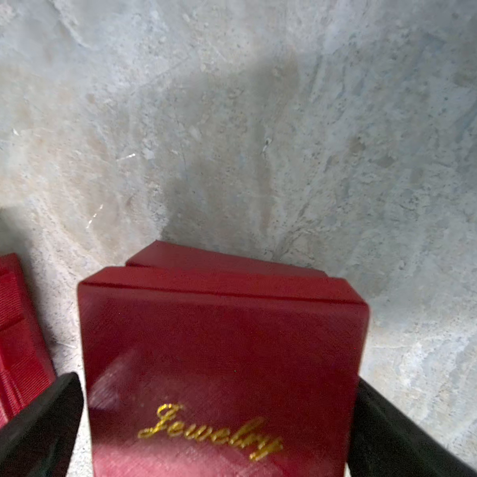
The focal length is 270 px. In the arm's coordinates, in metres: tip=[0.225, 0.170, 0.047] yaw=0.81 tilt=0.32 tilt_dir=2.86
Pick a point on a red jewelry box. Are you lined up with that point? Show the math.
Red jewelry box: at (228, 375)
Where the gripper would land: (203, 388)
Offset right in the picture ~ 0.009 m
Offset up in the picture ~ 0.020 m
Picture right, in the arm's axes = (cos(yaw), sin(yaw)) = (cos(0.81), sin(0.81)) = (0.689, 0.724)
Picture up, in the arm's axes = (-sin(yaw), cos(yaw)) = (-0.724, 0.689)
Move = offset right * picture right + offset up * picture up = 0.009 * (0.689, 0.724) + 0.020 * (-0.724, 0.689) = (-0.008, 0.020) m
New position = tip + move = (0.225, 0.170) + (-0.008, 0.020) = (0.217, 0.190) m
Distance to move = sqrt((-0.008)**2 + 0.020**2) = 0.022 m
Lined up (within 0.02 m)? 0.022 >= 0.02, so no
